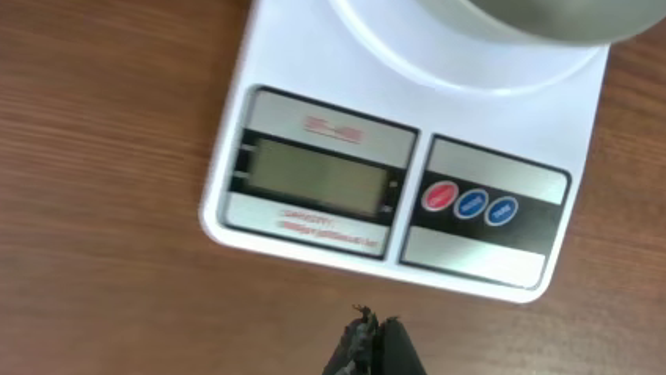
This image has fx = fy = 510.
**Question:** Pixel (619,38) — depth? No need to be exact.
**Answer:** 14 centimeters

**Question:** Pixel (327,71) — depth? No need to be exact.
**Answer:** 20 centimeters

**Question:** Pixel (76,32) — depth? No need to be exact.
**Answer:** 20 centimeters

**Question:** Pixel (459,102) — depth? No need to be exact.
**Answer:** 21 centimeters

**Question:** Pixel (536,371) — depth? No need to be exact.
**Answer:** 24 centimeters

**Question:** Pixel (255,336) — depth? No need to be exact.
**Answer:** 22 centimeters

